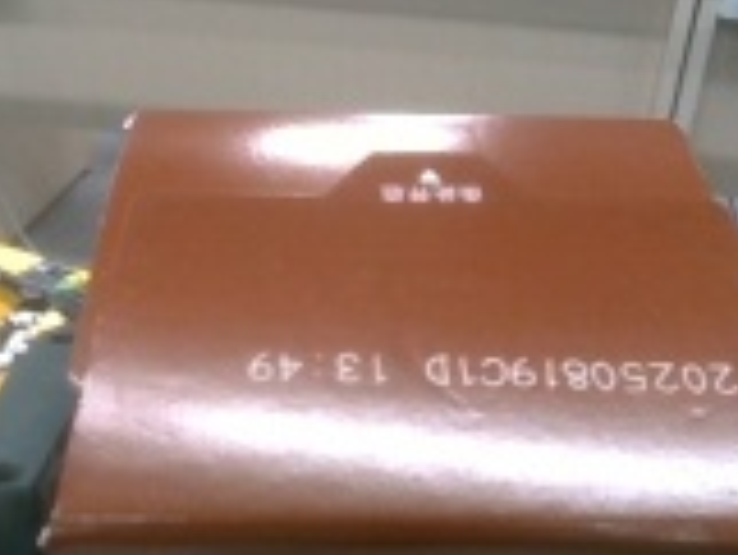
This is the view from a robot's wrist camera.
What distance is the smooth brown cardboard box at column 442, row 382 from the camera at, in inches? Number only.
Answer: 3.0
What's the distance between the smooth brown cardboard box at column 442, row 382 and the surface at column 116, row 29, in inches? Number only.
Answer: 60.8
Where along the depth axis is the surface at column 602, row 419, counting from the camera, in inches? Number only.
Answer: 2.9
